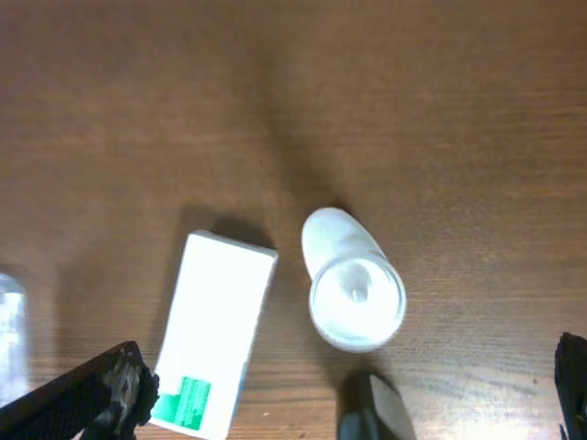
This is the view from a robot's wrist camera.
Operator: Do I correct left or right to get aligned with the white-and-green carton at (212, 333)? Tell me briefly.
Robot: I'm going with left.
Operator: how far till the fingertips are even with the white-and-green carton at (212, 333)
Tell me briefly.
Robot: Looks like 117 millimetres.
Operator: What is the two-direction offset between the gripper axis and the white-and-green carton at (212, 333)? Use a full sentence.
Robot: It's 74 millimetres to the left and 92 millimetres down in the gripper's frame.
